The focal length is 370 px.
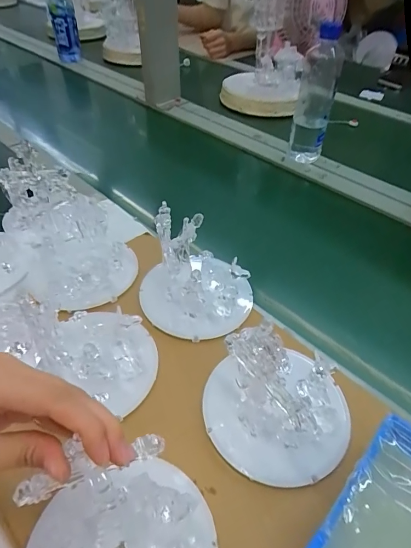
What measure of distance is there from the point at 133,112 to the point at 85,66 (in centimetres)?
21.6

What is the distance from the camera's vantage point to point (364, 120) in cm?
81.0

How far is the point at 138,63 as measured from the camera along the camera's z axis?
108.7 cm

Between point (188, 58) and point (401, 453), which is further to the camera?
point (188, 58)

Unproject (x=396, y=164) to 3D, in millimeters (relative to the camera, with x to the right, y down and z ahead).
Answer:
(448, -257, 869)

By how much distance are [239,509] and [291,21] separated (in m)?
1.16

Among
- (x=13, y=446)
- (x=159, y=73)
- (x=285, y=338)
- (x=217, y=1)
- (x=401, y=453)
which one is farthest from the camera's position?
(x=217, y=1)

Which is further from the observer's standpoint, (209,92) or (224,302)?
(209,92)

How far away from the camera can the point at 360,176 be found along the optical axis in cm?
67.5

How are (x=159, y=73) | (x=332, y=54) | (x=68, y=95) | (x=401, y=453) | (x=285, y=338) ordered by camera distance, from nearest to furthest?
1. (x=401, y=453)
2. (x=285, y=338)
3. (x=332, y=54)
4. (x=159, y=73)
5. (x=68, y=95)

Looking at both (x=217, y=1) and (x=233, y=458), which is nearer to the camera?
(x=233, y=458)

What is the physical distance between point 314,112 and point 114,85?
1.856 ft

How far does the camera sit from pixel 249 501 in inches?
11.54

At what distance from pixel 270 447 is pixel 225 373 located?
0.08 metres

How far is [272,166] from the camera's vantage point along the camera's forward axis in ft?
2.46

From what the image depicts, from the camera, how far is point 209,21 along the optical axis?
1.41 meters

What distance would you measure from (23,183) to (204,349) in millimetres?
318

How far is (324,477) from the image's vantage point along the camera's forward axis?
30.2 cm

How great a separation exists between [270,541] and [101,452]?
6.68 inches

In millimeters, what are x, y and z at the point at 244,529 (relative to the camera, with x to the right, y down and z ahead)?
(29, 194, 281)

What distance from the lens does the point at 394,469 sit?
26.2cm

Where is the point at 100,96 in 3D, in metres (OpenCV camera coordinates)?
(-0.309, -0.520, 1.083)

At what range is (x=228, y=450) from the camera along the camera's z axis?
0.32 meters
